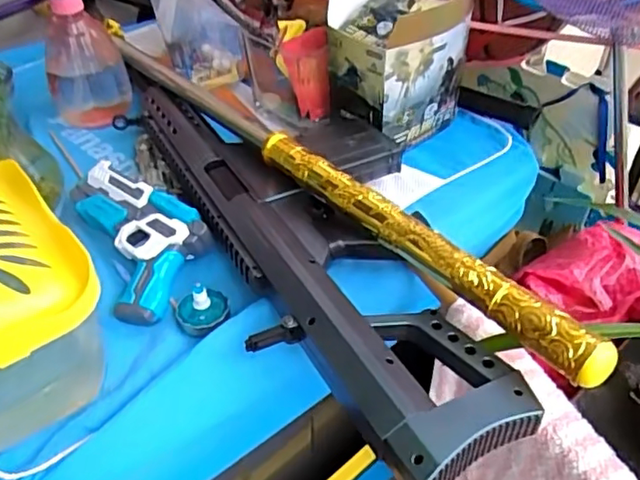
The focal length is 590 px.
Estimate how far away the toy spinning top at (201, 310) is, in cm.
43.7
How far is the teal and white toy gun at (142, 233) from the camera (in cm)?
49.9
